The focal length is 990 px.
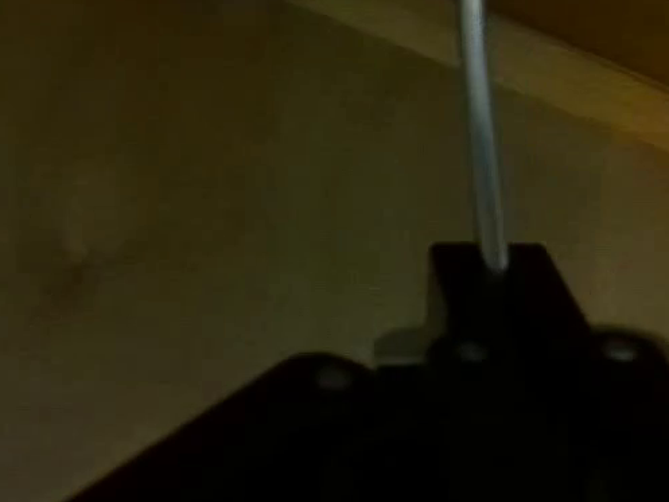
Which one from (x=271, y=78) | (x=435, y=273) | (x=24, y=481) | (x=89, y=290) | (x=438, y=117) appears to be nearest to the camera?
(x=435, y=273)

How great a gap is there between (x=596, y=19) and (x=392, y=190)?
0.168 metres

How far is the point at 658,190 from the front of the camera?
56.5 centimetres

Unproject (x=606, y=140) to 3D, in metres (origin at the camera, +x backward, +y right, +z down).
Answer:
(-0.557, 0.153, -0.063)

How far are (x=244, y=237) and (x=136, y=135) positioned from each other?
6.3 centimetres

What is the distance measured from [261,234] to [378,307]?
6.4 cm

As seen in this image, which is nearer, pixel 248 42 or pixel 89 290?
pixel 89 290

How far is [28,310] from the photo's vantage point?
0.376 metres

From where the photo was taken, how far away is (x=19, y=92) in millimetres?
397

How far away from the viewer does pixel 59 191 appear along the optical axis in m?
0.394

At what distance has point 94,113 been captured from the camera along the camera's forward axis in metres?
0.410

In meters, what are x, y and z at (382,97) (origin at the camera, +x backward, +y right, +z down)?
(-0.484, 0.024, -0.076)

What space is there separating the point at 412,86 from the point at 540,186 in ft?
0.294

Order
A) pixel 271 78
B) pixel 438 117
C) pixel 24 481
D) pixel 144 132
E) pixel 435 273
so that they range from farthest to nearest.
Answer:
pixel 438 117 > pixel 271 78 > pixel 144 132 > pixel 24 481 > pixel 435 273

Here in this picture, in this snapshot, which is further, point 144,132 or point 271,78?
point 271,78

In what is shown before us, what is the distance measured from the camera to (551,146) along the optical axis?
53.6 centimetres

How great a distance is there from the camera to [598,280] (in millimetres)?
523

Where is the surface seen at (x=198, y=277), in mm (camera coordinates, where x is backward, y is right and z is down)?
(-412, -57, 11)

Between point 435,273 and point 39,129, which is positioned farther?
point 39,129

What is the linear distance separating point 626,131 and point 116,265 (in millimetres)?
315

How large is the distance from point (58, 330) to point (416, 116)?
20.9cm

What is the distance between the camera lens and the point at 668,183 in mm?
570

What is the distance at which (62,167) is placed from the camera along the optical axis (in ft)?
1.303
